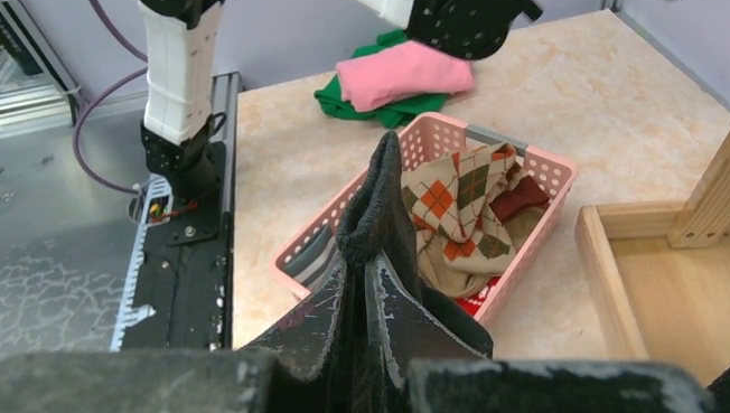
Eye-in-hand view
Measured in 3D, the distance from the spot at pixel (47, 338) to the spot at pixel (396, 3) is 0.551 m.
In this image, the depth of the spot at pixel (96, 153) is roughly 0.804 m.
The depth of the spot at pixel (578, 332) is 0.485 m.
Along the camera's viewing axis, the spot at pixel (396, 3) is 0.316 m out.
